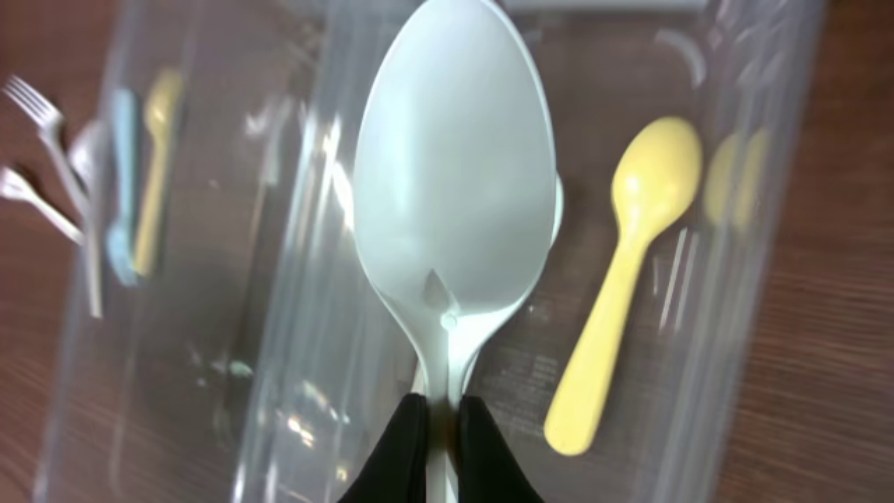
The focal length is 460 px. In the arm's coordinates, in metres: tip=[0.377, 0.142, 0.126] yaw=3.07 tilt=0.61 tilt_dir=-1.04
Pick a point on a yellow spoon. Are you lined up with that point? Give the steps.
Yellow spoon: at (660, 169)
Where the gripper would land if it went straight down: (547, 336)
Error right in the picture ≈ 0.052 m
Error up in the picture ≈ 0.077 m
Picture right, in the arm's axes = (cos(yaw), sin(yaw)) = (cos(3.07), sin(3.07)) = (-0.997, 0.072)
Picture up, in the arm's axes = (-sin(yaw), cos(yaw)) = (-0.072, -0.997)
Move = error right * picture right + error up * picture up = 0.052 * (-0.997, 0.072) + 0.077 * (-0.072, -0.997) = (-0.057, -0.073) m
Target = tip + move = (0.377, 0.142) + (-0.057, -0.073) = (0.320, 0.069) m
Length of the move = sqrt((-0.057)^2 + (-0.073)^2) = 0.093 m
Lined up (within 0.02 m)? 0.093 >= 0.02, so no
